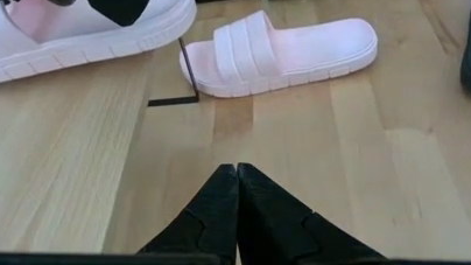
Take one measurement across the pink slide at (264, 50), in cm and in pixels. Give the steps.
Physical span ≈ 22.8 cm
Endpoints: (191, 66), (372, 29)
Span in pixels = √((372 - 191)² + (66 - 29)²) = 185 px
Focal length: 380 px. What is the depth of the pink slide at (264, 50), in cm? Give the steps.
Depth = focal length · physical span / span in pixels = 380 · 22.8 / 185 = 46.8 cm
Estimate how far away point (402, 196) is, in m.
0.348
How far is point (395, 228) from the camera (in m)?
0.330
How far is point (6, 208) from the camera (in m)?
0.252
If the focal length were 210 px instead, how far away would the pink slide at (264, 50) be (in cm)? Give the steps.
Depth = focal length · physical span / span in pixels = 210 · 22.8 / 185 = 25.9 cm
